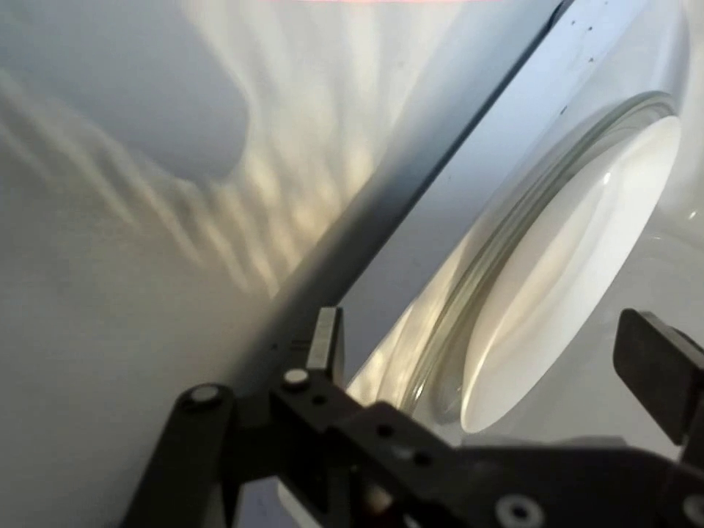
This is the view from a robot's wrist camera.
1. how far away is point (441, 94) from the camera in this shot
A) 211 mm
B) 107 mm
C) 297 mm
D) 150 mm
A
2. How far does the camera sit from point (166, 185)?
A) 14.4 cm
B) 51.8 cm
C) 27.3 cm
A
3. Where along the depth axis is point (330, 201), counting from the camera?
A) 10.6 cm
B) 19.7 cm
B
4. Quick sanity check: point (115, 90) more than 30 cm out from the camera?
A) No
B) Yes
A
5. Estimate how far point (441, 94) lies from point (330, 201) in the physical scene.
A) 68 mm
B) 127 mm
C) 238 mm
A
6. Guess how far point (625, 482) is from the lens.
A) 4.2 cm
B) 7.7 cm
B
